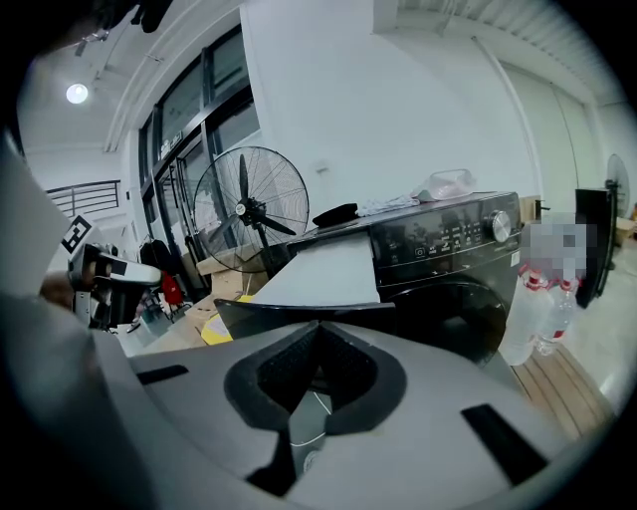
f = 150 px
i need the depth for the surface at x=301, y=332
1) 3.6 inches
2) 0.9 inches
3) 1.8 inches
1)

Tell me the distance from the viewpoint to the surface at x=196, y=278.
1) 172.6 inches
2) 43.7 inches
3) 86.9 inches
3)

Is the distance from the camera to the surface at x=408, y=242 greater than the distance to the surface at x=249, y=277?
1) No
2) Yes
1)

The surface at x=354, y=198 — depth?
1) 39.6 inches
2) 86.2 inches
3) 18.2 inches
1)

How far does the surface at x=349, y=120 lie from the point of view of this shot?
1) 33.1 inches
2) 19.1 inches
1)

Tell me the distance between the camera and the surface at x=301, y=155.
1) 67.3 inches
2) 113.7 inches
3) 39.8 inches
3)

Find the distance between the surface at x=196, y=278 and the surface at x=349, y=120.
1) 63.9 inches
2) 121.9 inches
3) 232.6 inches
2)

